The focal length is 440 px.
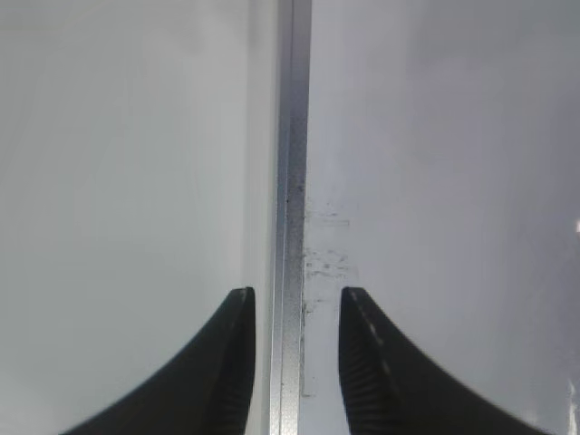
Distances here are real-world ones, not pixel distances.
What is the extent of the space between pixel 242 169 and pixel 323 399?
0.15 m

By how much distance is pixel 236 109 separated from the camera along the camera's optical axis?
26.4 cm

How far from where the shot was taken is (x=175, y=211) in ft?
0.85

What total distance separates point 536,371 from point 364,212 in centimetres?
15.7

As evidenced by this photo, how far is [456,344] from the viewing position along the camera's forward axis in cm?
28.5

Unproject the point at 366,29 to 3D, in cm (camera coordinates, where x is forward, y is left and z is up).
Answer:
(26.9, -4.6, 10.4)

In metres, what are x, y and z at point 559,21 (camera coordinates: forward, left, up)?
(0.287, -0.173, 0.116)

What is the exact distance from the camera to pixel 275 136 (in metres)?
0.27

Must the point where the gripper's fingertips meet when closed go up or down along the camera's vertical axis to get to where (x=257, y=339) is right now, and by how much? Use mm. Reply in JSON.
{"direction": "down", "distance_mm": 48}

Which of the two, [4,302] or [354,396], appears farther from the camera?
[4,302]

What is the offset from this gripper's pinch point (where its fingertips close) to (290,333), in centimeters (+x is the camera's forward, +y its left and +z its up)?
(15.1, 0.2, -4.5)

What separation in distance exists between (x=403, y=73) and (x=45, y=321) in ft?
0.83

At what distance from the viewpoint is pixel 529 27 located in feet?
0.93

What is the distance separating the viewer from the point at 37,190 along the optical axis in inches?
9.80

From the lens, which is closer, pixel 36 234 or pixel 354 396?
pixel 354 396

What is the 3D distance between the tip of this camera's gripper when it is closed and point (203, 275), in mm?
154

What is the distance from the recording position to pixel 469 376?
287mm

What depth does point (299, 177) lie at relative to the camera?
0.27 metres

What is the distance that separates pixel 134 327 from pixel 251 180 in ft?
0.36

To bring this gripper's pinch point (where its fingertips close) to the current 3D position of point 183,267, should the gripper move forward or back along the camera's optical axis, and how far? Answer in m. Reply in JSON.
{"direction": "forward", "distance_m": 0.142}

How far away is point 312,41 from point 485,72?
0.11m

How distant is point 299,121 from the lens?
0.27m

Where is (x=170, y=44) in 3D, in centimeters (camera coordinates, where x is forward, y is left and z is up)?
(25.8, 6.8, 9.1)

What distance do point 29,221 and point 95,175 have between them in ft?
0.14

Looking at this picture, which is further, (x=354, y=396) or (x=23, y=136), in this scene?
(x=23, y=136)
